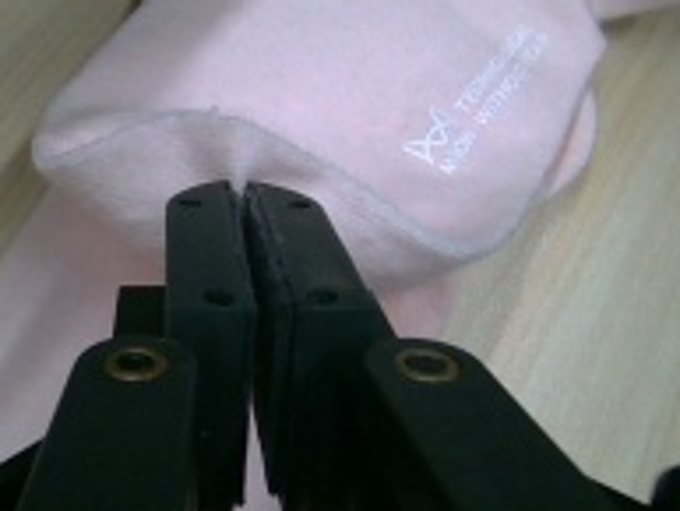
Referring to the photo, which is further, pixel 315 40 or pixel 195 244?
pixel 315 40

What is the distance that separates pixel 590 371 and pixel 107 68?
0.108 m

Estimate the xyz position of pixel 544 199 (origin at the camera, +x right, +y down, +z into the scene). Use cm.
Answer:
(4.0, -1.1, 16.5)

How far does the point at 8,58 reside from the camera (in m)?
0.147

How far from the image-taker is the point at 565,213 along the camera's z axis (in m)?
0.171

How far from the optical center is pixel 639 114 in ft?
0.603

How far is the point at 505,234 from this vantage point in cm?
13.9

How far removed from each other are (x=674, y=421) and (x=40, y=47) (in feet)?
0.479

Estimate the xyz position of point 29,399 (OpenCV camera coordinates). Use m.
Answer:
(-0.055, 0.026, 0.129)

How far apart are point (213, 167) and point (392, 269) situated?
34mm

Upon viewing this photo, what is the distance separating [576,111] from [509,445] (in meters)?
0.109

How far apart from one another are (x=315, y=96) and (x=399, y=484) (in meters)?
0.080

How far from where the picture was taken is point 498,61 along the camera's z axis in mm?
153

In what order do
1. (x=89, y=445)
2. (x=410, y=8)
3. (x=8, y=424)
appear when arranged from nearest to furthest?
(x=89, y=445), (x=8, y=424), (x=410, y=8)

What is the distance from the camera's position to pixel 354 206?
4.72 inches

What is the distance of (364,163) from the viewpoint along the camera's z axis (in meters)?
0.131

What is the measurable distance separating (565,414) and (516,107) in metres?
0.059

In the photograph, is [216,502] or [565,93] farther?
[565,93]

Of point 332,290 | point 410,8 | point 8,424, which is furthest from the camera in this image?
point 410,8

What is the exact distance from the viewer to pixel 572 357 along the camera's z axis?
0.161 metres

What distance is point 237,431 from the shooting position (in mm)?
80

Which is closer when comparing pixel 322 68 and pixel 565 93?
pixel 322 68

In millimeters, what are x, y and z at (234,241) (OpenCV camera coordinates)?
(-13, -2, 94)
